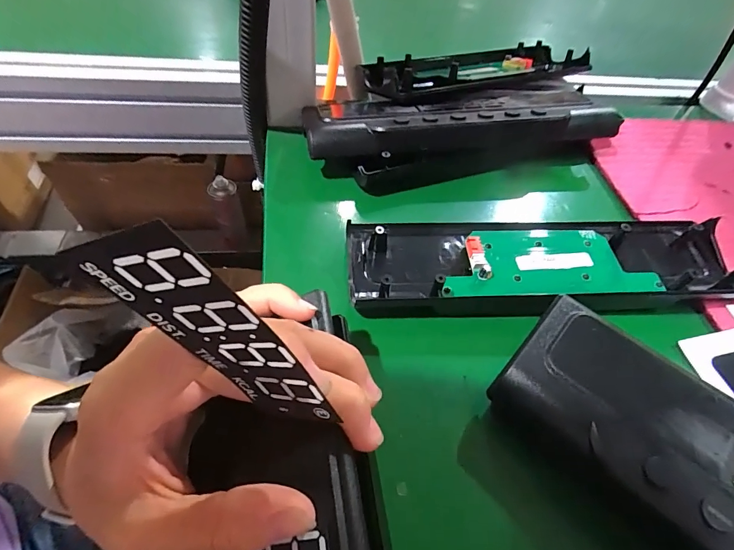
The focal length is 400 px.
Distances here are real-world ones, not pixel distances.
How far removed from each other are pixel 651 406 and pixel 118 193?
1080 mm

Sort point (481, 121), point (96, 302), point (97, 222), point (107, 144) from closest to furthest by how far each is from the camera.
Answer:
point (481, 121), point (107, 144), point (96, 302), point (97, 222)

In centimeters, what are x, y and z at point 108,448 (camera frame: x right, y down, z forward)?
(-7.9, 5.3, 12.0)

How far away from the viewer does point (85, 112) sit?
377 mm

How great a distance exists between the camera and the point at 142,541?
0.124 metres

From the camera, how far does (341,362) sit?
14.8cm

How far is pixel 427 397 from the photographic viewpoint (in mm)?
207

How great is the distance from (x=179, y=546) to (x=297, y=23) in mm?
312

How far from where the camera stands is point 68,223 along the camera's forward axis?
1.260 m

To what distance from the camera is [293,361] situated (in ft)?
0.332

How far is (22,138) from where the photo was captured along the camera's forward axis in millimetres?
394

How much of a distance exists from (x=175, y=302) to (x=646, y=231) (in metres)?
0.304

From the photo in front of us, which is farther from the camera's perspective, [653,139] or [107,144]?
[107,144]

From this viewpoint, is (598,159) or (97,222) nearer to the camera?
(598,159)

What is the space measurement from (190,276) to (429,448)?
6.07 inches

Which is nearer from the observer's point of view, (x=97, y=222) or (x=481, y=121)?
(x=481, y=121)

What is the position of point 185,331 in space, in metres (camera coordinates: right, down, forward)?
(-0.046, 0.014, 0.100)

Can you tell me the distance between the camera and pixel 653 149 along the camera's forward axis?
34.3 centimetres

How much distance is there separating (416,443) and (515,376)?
0.189ft

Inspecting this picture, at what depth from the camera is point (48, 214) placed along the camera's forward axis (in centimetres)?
123.6

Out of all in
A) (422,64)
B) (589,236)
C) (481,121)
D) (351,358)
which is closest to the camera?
(351,358)

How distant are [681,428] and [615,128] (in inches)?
9.70

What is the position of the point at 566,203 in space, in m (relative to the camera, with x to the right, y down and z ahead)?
(0.154, -0.055, 0.306)
